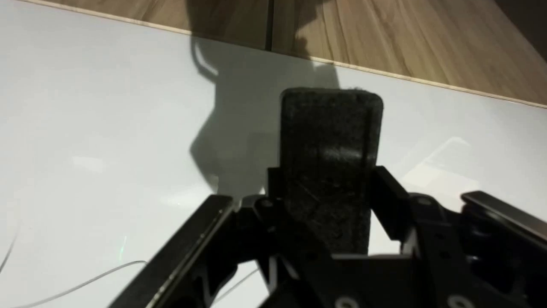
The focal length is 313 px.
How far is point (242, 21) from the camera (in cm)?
50.8
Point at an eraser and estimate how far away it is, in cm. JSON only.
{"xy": [330, 133], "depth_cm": 16.2}
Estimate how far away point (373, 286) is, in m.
0.09
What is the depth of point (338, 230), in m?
0.17
